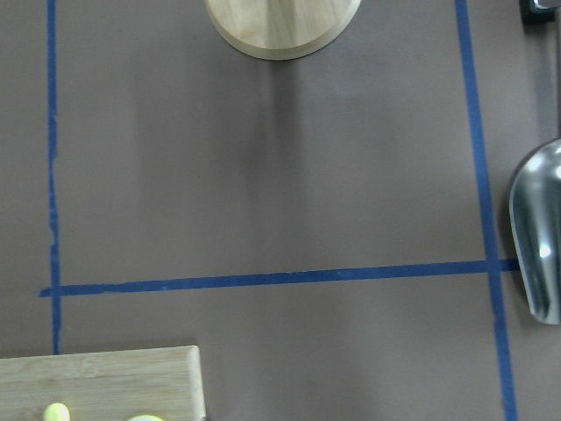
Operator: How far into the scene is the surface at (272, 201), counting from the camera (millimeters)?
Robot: About 371 millimeters
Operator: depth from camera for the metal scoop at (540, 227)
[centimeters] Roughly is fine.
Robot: About 31 centimeters
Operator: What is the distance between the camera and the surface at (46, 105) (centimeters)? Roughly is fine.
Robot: About 42 centimeters
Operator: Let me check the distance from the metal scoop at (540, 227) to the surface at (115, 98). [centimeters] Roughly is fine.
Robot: About 40 centimeters
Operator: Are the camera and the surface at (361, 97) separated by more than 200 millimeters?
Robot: Yep
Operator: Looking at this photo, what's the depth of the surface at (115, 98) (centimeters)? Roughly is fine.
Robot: About 40 centimeters
